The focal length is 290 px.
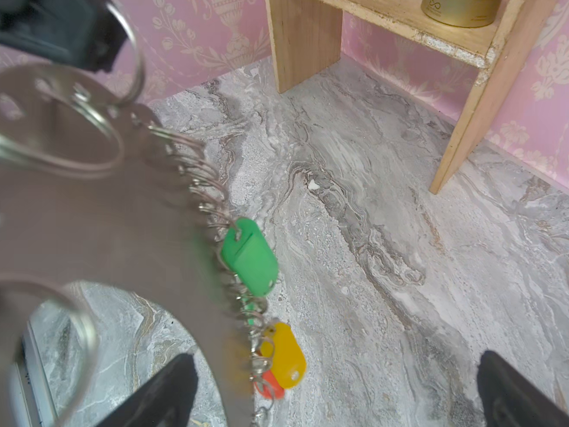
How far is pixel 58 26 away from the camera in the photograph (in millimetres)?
72

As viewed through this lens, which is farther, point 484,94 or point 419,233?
point 419,233

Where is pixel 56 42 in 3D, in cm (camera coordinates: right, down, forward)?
(-5.0, -3.6, 7.4)

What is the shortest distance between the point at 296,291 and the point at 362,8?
1.193 feet

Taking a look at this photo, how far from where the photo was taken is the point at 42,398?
1.188 ft

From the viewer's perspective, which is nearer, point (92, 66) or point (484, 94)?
point (92, 66)

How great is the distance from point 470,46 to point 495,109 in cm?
20.0

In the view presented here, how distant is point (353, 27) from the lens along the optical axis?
2.178ft

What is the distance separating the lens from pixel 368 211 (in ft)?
1.460

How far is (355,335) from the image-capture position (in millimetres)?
348

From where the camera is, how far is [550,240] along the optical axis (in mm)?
379

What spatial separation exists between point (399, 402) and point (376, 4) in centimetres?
46.2

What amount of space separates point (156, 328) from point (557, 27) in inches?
26.23

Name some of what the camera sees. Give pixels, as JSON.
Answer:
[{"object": "green tag", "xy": [249, 256]}, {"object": "keyring", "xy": [74, 228]}]

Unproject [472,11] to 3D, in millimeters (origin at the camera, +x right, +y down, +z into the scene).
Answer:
(224, -227, 307)

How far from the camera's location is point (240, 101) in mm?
634

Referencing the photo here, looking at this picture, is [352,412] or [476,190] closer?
[352,412]

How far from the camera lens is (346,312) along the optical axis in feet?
1.196
